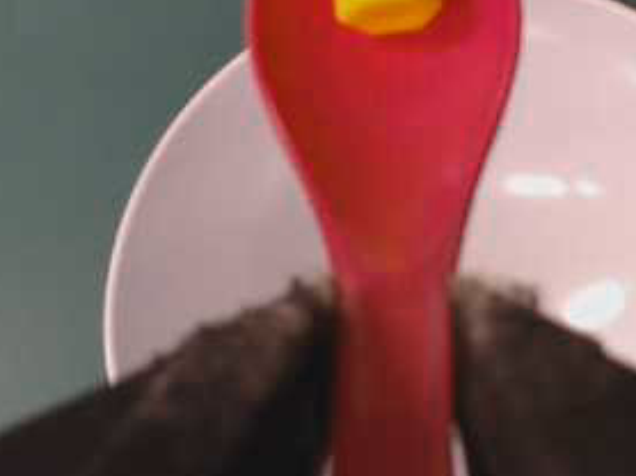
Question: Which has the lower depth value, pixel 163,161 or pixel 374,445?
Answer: pixel 374,445

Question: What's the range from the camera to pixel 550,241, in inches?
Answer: 14 in

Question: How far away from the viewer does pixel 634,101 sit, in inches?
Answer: 13 in

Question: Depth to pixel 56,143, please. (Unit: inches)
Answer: 16 in

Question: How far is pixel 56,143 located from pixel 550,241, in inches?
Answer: 6 in

